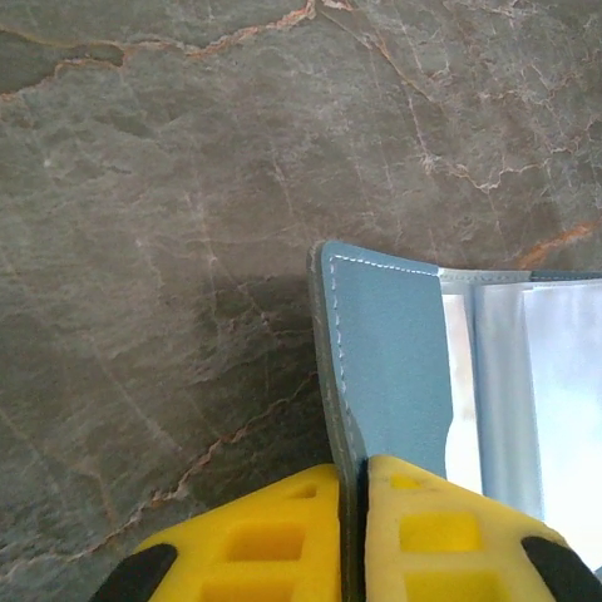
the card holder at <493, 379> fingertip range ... 2.4in
